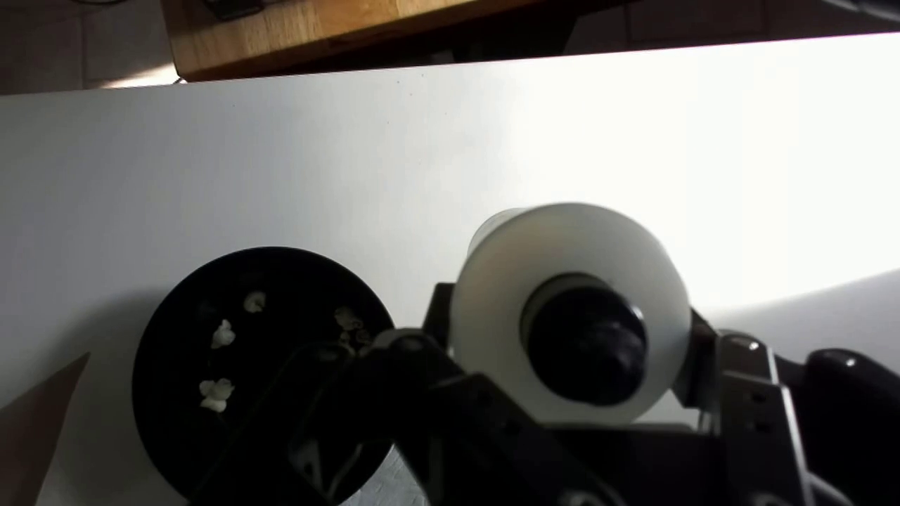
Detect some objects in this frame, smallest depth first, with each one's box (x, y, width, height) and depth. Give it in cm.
popcorn piece: [211, 320, 25, 29]; 38.3 cm
popcorn piece: [334, 306, 30, 24]; 38.4 cm
popcorn piece: [207, 378, 27, 23]; 38.4 cm
popcorn piece: [243, 291, 23, 22]; 38.5 cm
black round plate: [132, 247, 261, 251]; 39.0 cm
wooden board: [161, 0, 380, 81]; 41.1 cm

